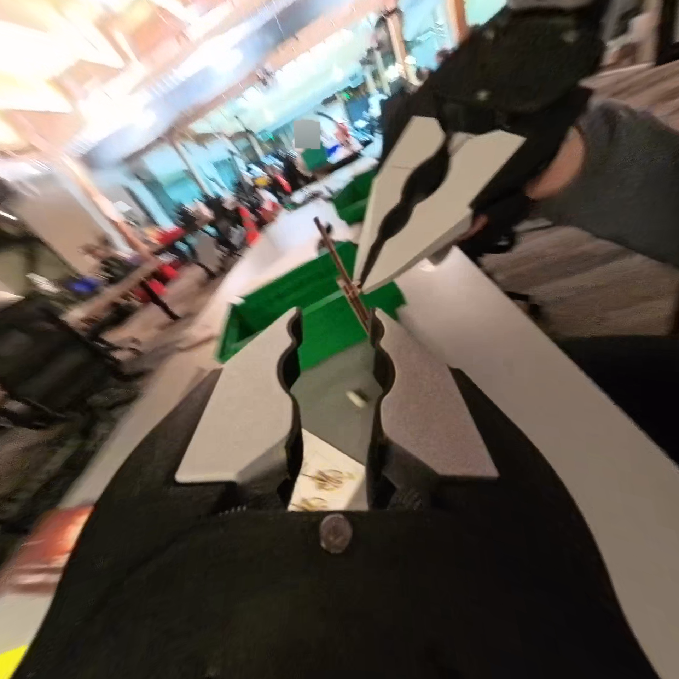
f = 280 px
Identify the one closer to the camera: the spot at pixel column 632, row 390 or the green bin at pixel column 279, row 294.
spot at pixel column 632, row 390
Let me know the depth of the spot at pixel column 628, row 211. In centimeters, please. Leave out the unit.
21
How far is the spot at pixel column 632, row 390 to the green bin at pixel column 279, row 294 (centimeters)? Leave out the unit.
56
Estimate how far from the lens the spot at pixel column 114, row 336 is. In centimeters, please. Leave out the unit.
428
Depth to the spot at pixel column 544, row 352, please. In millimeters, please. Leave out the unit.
316
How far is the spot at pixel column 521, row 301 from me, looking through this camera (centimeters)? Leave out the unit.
136
